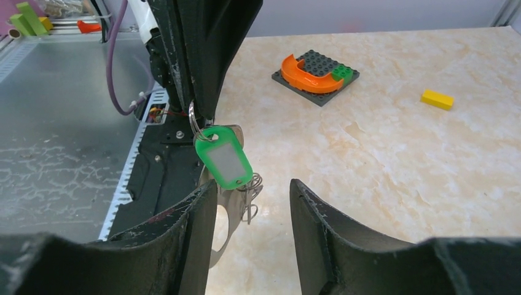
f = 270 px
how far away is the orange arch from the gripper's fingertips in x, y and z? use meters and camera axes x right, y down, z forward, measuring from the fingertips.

[0.104, -0.152, 0.351]

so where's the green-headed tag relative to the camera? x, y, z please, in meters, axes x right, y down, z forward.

[-0.019, 0.004, 0.143]

